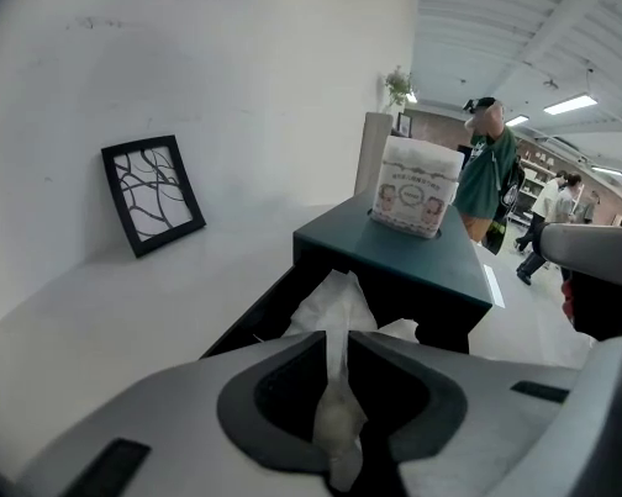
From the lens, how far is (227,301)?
7.01 inches

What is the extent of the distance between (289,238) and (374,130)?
2.592 feet

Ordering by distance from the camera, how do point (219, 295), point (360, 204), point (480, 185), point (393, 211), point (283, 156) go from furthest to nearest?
point (480, 185) > point (283, 156) > point (360, 204) > point (219, 295) > point (393, 211)

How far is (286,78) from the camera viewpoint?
345 mm

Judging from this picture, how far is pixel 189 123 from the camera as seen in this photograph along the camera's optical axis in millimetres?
248

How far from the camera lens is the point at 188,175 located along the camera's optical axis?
0.286 meters

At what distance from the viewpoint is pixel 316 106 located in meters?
0.466

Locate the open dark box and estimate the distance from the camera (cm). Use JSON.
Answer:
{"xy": [253, 313], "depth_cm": 12.6}

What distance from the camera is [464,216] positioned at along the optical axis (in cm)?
108.0

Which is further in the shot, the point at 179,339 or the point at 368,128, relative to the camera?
the point at 368,128

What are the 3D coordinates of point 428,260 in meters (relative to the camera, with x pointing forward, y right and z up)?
(0.122, 0.088, -0.010)

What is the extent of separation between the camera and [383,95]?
0.812 metres

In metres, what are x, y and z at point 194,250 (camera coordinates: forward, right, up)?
(0.240, -0.159, -0.004)

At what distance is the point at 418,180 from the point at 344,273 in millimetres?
101

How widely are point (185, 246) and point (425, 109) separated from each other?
576.9 cm

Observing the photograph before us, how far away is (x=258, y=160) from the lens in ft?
1.303

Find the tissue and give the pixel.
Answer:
(340,401)

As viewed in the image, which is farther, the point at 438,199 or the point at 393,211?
the point at 393,211

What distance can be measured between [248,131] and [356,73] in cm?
55.3
